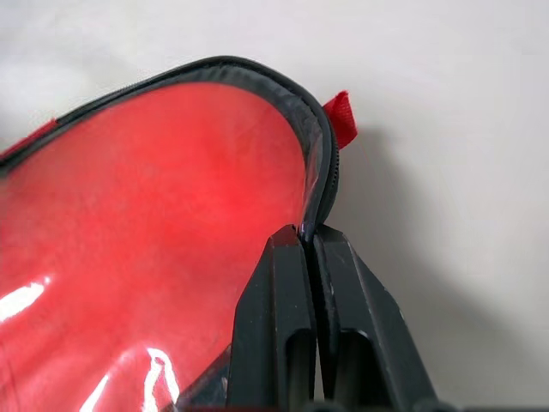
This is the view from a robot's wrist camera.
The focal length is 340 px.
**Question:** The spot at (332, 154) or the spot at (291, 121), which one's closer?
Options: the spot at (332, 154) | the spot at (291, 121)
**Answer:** the spot at (332, 154)

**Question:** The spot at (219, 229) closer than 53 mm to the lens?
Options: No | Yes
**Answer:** No

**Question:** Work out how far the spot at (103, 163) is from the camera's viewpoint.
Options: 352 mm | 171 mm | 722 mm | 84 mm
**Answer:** 171 mm

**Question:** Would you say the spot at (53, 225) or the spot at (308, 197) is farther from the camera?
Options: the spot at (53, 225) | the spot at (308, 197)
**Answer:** the spot at (53, 225)

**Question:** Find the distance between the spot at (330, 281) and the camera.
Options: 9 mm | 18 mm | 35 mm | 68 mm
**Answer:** 68 mm

